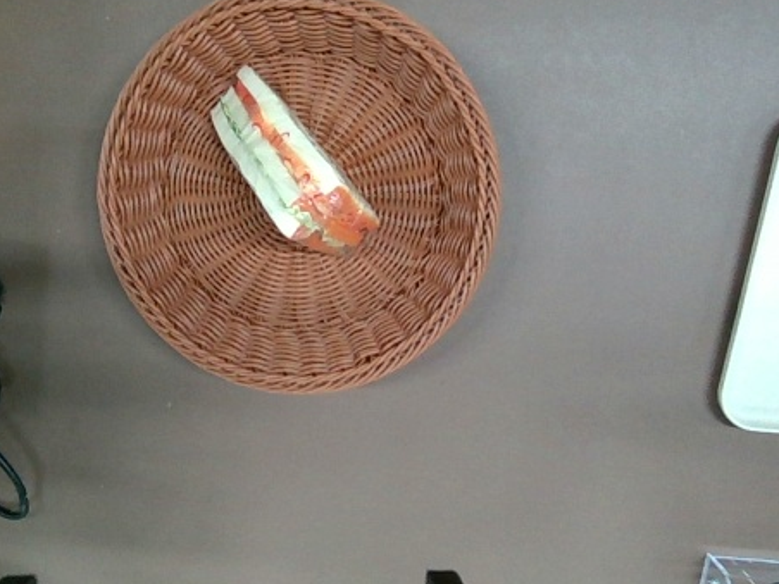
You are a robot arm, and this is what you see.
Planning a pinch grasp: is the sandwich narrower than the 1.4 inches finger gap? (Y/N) N.
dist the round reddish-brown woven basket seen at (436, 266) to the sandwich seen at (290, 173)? 6 inches.
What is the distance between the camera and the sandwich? 17 inches.
